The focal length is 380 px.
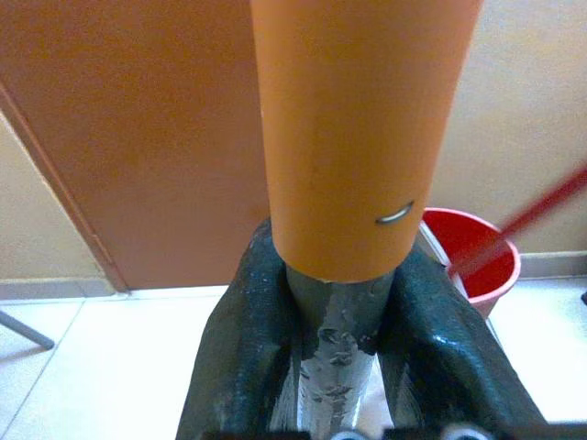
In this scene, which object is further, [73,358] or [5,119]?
[73,358]

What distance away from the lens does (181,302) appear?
100.3cm

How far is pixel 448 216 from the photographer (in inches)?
30.69

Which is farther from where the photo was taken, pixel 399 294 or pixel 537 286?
pixel 537 286

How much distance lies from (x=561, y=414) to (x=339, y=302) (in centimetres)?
90.3

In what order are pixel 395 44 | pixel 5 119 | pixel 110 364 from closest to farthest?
pixel 395 44
pixel 5 119
pixel 110 364

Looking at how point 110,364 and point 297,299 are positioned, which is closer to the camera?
point 297,299

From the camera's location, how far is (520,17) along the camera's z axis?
24.25 inches

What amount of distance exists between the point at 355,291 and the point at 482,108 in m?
0.77

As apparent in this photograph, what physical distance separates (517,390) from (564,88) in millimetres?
821

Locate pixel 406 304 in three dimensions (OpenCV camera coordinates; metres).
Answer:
(0.019, 0.014, 0.065)

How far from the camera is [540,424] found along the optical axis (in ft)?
0.17

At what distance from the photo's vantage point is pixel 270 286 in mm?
66

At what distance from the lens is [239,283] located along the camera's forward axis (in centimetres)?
6.9

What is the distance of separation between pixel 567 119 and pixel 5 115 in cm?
108.5

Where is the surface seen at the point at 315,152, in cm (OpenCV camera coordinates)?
(0.2, -1.0, 5.6)

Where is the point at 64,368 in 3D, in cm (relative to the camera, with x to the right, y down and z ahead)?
(-56.5, 35.3, 89.7)

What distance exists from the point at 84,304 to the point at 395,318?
3.846 feet

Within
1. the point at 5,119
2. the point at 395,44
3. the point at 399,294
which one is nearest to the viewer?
the point at 395,44

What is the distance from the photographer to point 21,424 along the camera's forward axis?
2.674 feet

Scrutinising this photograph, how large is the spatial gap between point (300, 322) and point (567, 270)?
112.1 cm

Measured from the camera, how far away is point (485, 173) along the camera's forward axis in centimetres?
79.9

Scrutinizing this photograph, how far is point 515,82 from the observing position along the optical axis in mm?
679
